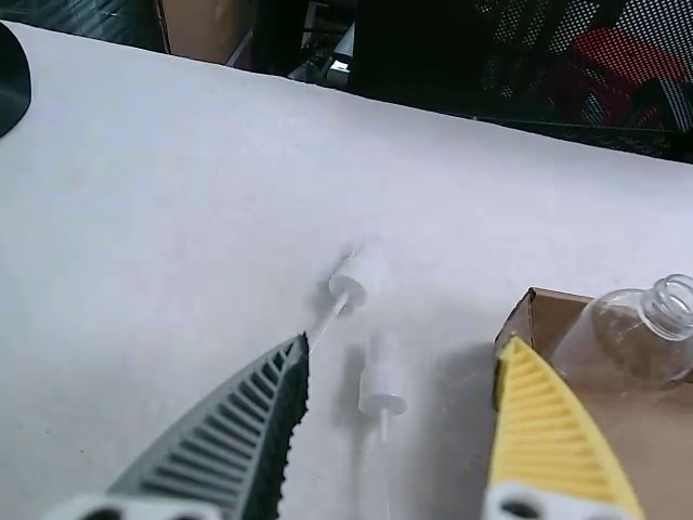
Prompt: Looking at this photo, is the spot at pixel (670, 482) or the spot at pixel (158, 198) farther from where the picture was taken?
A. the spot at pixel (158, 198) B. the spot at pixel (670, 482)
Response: A

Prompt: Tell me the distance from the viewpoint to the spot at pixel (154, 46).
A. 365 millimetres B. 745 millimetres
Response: B

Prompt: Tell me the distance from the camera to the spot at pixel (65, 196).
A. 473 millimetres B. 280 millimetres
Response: B

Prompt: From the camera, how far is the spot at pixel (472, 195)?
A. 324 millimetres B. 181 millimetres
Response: A

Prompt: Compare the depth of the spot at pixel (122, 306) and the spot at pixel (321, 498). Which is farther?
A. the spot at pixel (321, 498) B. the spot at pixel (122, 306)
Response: B

